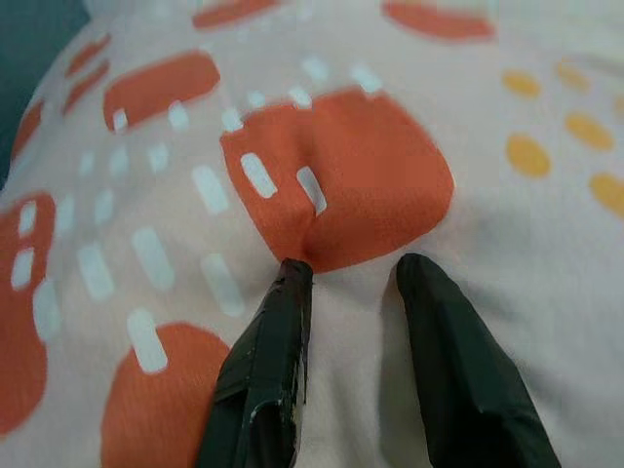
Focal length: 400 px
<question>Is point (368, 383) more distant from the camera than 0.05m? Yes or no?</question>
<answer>yes</answer>
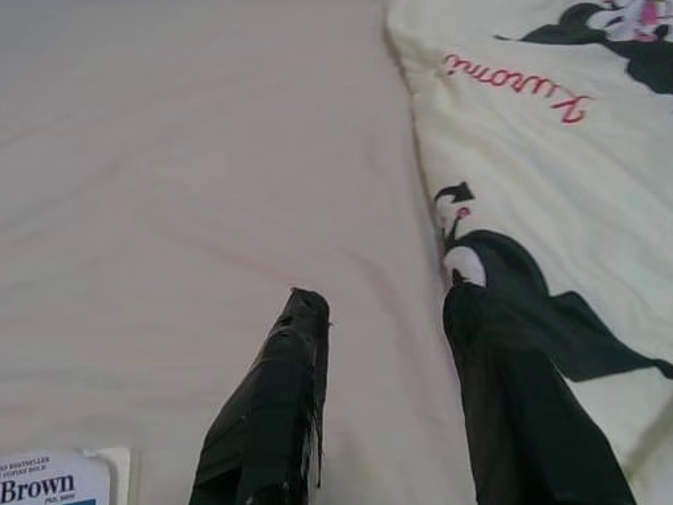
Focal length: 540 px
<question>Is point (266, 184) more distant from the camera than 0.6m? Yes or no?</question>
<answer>no</answer>
